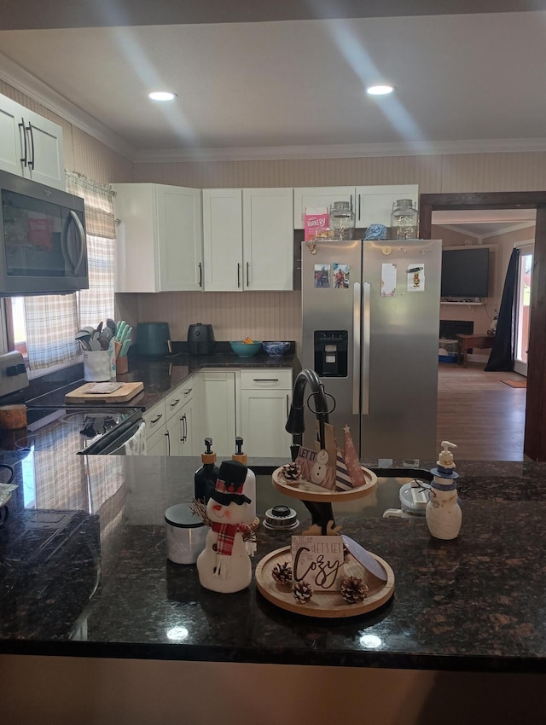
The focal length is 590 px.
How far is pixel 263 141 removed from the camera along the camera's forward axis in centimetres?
423

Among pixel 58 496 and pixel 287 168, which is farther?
pixel 287 168

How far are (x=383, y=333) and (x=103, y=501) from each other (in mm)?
2535

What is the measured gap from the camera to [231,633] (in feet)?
3.04

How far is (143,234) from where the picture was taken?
4121 millimetres

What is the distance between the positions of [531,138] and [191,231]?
252 centimetres

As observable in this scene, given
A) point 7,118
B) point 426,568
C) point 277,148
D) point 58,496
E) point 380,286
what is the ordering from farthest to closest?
1. point 277,148
2. point 380,286
3. point 7,118
4. point 58,496
5. point 426,568

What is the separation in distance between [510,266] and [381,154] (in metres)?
5.83

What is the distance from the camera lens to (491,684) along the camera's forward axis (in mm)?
1060

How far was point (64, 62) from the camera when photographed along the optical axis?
271 cm

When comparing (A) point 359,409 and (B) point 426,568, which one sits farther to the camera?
(A) point 359,409

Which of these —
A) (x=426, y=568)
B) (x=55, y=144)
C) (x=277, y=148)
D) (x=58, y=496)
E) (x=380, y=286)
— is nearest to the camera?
(x=426, y=568)

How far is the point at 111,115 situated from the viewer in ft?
11.7

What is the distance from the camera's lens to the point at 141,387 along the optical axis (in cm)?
309

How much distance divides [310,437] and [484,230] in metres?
8.03

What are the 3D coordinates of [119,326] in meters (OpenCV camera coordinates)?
(-0.93, -0.22, 3.61)

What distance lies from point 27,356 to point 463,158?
132 inches

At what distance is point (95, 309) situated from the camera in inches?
152

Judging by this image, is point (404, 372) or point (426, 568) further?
point (404, 372)

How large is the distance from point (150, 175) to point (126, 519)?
12.4ft

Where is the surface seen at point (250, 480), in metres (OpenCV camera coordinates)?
(-0.05, 0.25, 1.24)

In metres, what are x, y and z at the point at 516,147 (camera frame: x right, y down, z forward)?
(1.77, -1.56, 4.32)

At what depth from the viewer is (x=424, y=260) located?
3.65 metres
